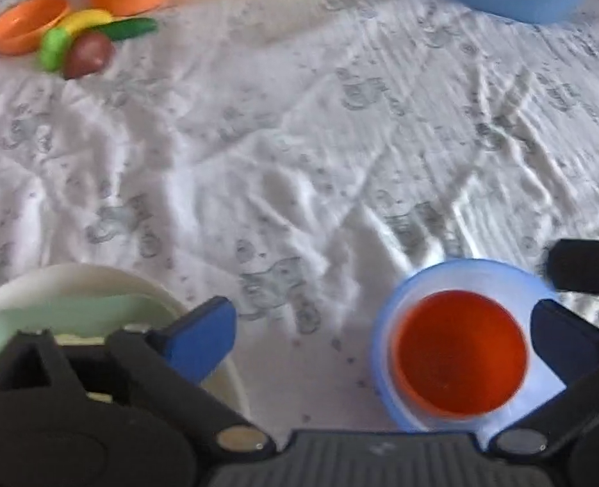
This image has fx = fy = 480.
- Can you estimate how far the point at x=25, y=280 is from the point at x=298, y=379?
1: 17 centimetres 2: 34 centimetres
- 1
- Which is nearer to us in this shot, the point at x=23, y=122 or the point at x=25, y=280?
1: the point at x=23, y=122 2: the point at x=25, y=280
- 2
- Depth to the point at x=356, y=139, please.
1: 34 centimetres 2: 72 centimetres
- 1
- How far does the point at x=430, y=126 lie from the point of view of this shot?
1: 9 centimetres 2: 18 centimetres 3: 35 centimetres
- 3
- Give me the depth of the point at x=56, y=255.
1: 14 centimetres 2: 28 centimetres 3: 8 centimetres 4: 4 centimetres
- 2
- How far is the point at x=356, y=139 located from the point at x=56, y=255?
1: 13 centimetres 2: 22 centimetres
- 2
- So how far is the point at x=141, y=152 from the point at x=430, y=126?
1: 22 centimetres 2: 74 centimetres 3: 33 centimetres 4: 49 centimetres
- 1
